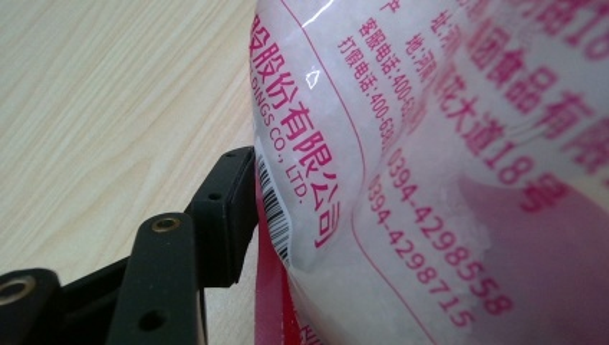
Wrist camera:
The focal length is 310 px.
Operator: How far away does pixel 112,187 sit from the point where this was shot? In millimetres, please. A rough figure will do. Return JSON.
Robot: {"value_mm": 148}
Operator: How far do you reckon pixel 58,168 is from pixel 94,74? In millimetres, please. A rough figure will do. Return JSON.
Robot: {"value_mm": 61}
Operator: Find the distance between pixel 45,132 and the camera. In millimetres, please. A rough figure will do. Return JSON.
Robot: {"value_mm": 176}
